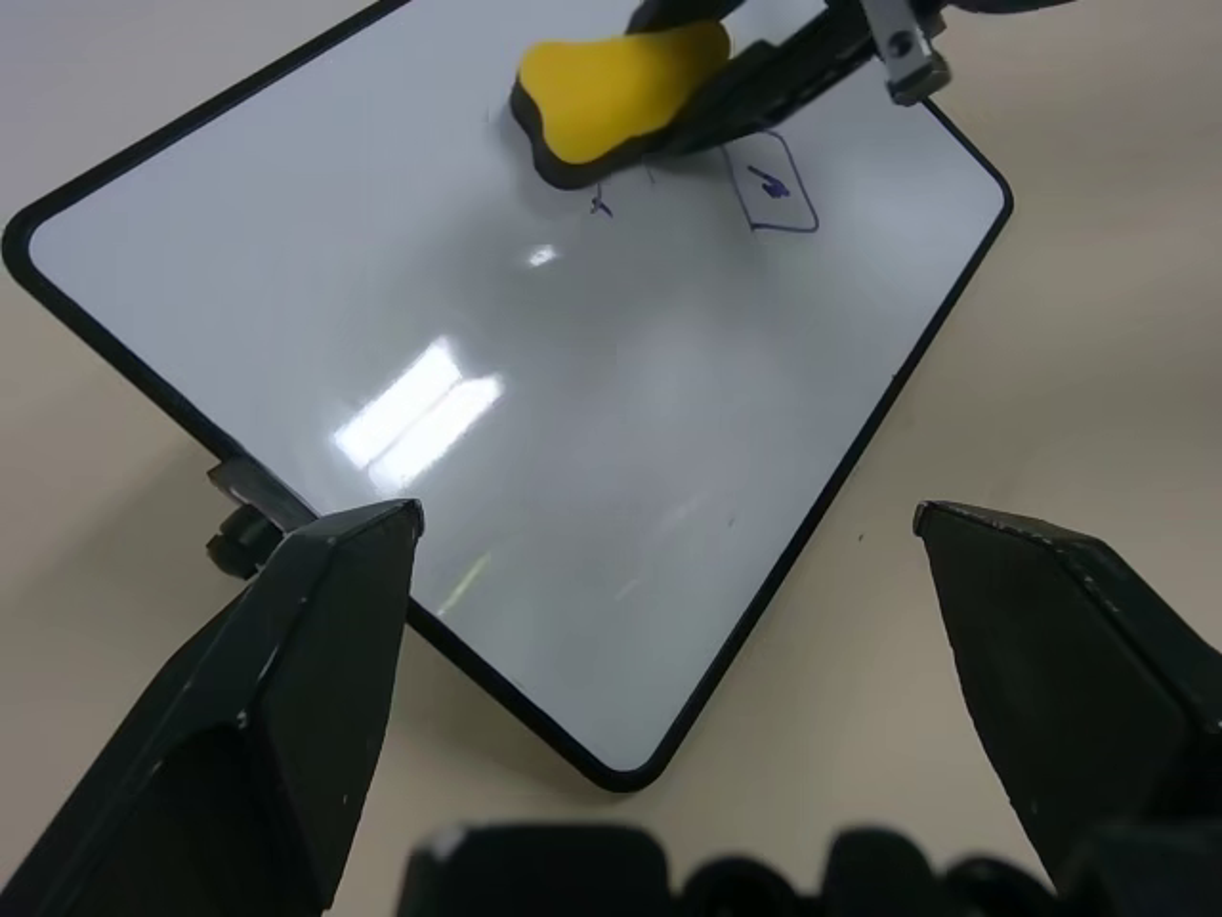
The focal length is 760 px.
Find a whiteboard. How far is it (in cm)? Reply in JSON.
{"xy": [575, 478], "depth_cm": 19.9}
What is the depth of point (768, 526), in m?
0.22
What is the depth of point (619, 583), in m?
0.20
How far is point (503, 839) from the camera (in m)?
0.05
